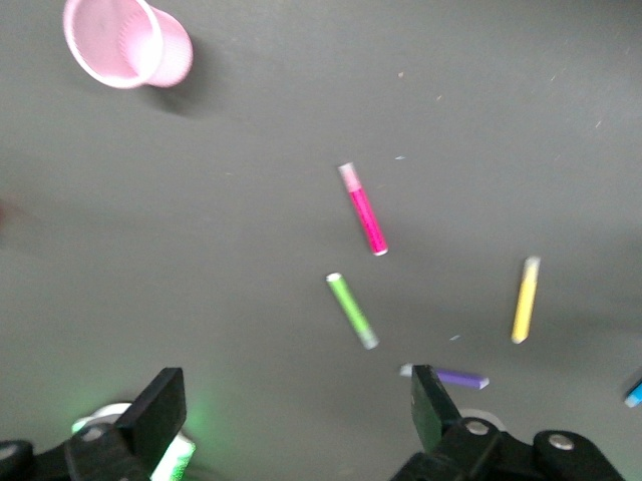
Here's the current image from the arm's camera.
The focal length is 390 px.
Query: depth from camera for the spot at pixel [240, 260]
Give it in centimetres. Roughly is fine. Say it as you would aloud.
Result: Fifty-five centimetres
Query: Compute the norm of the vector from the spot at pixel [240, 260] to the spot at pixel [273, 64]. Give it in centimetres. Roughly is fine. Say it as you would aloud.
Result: Twenty-six centimetres
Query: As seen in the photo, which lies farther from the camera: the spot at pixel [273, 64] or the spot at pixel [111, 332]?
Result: The spot at pixel [111, 332]
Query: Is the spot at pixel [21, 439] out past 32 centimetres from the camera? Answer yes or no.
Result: Yes
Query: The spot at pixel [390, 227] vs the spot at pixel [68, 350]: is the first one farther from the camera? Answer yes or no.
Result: No
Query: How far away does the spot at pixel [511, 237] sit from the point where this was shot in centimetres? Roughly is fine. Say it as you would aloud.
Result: Fifty-three centimetres
